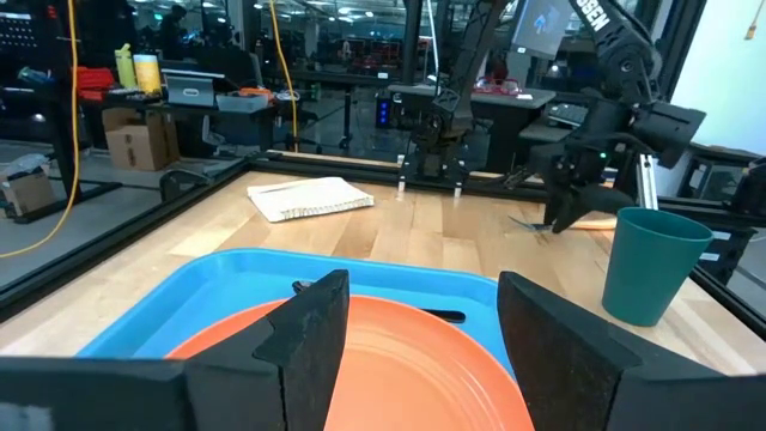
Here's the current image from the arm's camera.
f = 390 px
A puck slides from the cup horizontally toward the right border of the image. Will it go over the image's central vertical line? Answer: no
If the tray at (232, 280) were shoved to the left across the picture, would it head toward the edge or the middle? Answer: the edge
